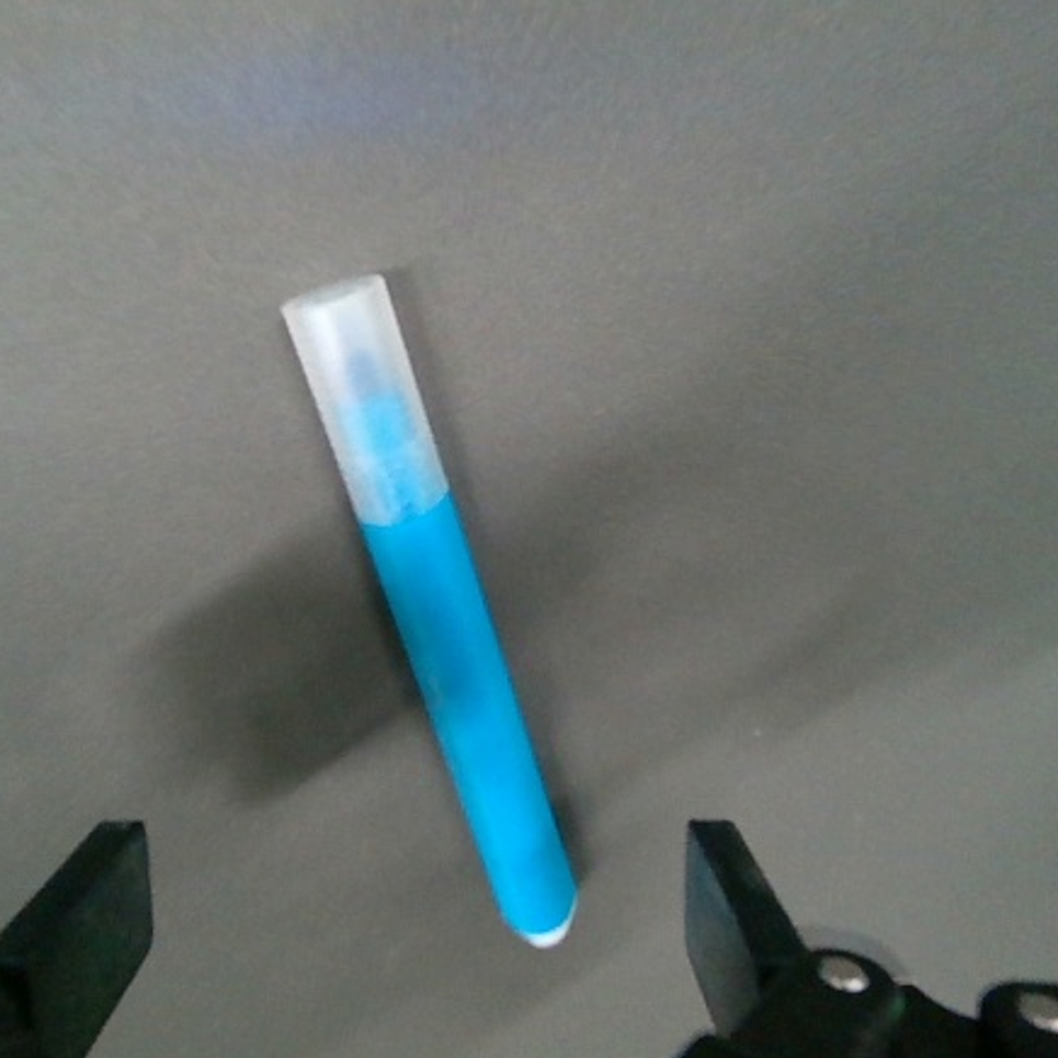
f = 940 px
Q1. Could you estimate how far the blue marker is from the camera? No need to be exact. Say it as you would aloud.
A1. Fourteen centimetres

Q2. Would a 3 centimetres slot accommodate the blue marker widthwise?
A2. Yes

